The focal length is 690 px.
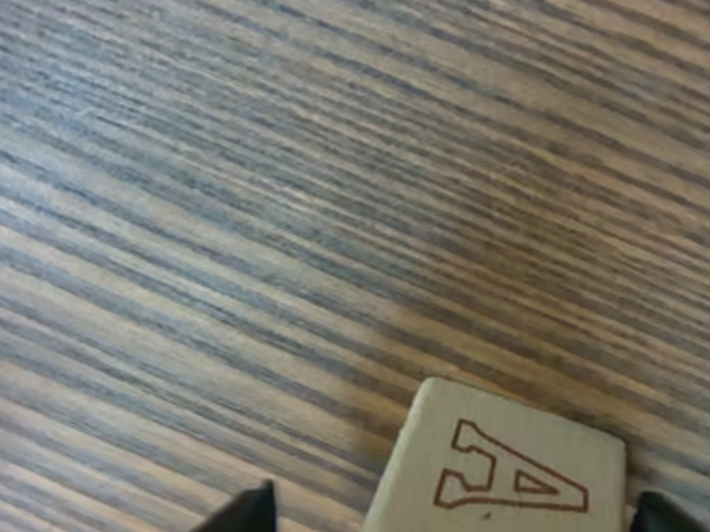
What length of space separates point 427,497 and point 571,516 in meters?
0.02

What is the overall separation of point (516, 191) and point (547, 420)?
0.107 feet

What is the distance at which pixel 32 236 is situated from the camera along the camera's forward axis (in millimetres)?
109

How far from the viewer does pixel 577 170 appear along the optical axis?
0.08 metres

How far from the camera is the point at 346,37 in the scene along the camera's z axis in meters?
0.08

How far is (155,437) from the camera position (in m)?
0.12

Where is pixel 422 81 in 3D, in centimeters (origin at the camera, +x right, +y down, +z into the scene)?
(0.8, -2.1, 7.9)

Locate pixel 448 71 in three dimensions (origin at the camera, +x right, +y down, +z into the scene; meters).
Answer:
(0.011, -0.022, 0.077)

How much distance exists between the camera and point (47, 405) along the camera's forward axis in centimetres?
12.6

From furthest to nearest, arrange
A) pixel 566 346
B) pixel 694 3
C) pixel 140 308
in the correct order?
pixel 140 308 > pixel 566 346 > pixel 694 3

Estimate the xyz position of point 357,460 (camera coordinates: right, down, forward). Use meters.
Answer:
(0.001, 0.031, 0.109)

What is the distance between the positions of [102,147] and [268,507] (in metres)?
0.05

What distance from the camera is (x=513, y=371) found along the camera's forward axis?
0.301 ft

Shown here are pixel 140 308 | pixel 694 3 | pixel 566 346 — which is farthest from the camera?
pixel 140 308

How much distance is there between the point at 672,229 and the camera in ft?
0.25

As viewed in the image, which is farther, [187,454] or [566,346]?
[187,454]

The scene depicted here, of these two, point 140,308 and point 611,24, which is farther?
point 140,308

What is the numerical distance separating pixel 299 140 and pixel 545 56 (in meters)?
0.03

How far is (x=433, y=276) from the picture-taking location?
0.294 feet

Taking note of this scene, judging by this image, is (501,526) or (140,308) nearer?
(501,526)

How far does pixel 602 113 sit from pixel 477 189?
17mm

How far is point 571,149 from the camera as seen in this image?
76 mm

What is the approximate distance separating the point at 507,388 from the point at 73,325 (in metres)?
0.07
